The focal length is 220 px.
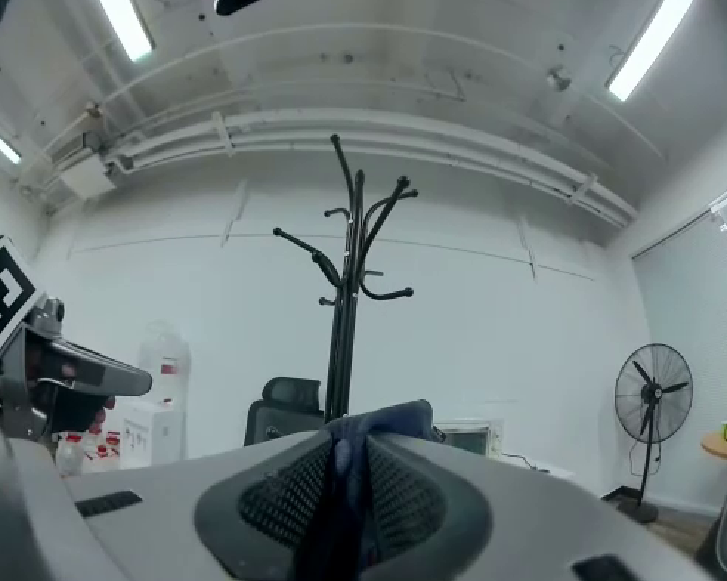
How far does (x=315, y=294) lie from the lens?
61.41 inches

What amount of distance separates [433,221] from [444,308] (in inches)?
31.92

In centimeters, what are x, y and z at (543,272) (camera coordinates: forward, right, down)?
(183.6, 168.5, -20.7)

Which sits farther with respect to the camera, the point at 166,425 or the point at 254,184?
the point at 254,184

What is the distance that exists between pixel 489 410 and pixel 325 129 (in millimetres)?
2387

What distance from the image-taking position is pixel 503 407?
1.325m

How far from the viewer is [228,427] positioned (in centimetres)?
114.1

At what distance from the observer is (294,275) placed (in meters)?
1.611

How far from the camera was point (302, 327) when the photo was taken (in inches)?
57.28

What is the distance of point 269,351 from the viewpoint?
1.369 metres

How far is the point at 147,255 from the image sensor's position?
1596mm

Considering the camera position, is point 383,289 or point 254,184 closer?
point 383,289

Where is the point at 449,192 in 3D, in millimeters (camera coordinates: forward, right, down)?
(2104, 851, -968)

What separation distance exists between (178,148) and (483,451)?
10.157 ft

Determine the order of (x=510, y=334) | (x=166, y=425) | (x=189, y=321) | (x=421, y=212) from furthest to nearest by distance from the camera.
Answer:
(x=421, y=212)
(x=510, y=334)
(x=189, y=321)
(x=166, y=425)

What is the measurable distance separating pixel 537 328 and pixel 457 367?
83.6cm

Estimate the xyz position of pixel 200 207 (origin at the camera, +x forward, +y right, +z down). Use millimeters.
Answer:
(1836, -1564, -855)

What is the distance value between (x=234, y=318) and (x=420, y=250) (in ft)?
4.946

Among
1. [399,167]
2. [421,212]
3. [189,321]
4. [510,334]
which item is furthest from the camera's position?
[399,167]

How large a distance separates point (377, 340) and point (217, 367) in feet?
3.662

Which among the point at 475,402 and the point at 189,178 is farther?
the point at 189,178

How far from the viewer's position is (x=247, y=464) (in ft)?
0.191

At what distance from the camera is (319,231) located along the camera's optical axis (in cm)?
179.7
